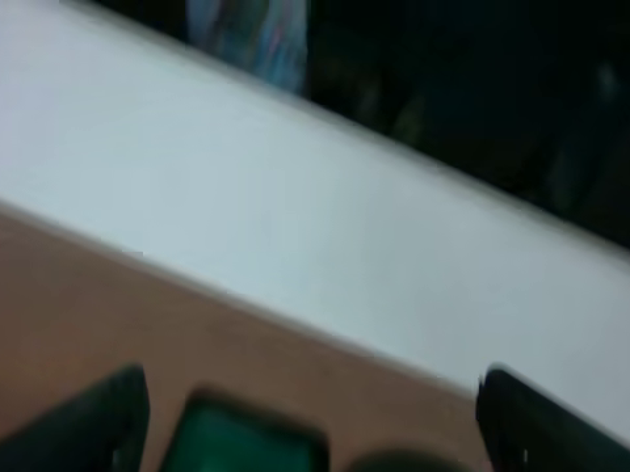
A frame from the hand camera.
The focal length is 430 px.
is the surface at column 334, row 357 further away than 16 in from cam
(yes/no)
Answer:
yes
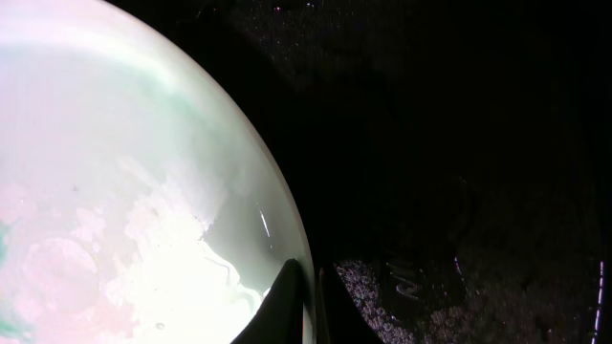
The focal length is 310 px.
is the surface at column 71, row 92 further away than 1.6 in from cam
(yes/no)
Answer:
yes
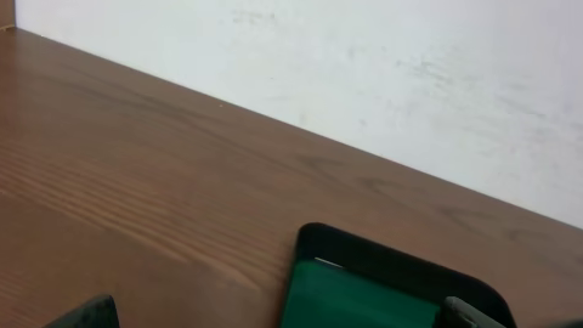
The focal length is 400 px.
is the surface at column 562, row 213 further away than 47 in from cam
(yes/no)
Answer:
no
